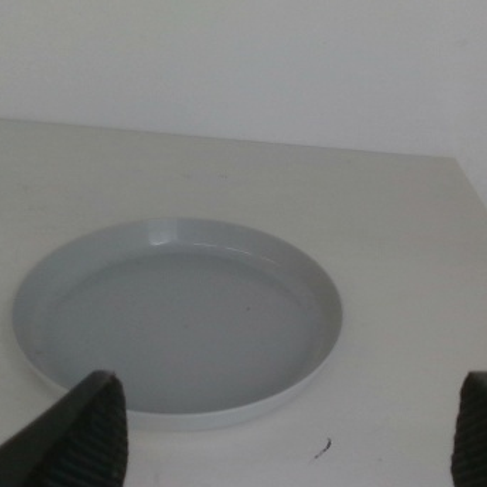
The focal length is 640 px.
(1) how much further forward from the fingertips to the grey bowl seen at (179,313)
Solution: about 25 centimetres
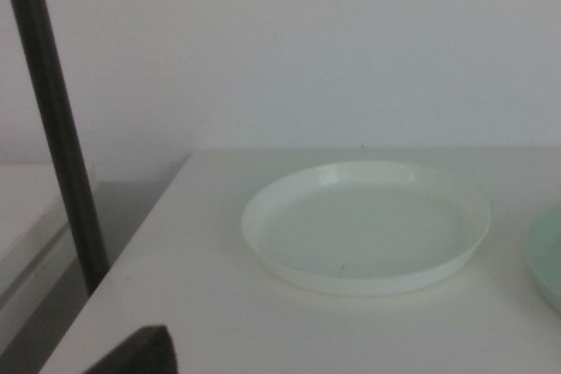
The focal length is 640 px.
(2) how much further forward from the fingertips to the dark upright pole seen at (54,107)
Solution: about 31 centimetres
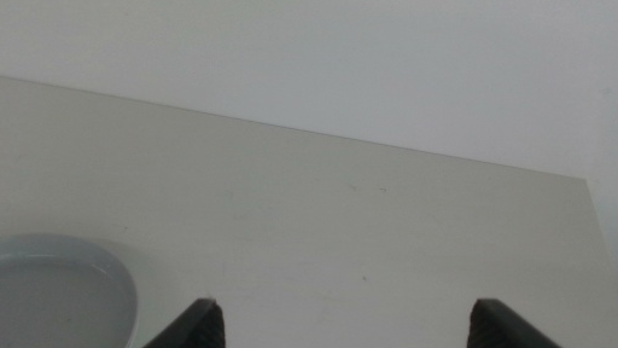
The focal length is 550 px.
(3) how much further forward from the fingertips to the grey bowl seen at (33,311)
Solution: about 27 centimetres
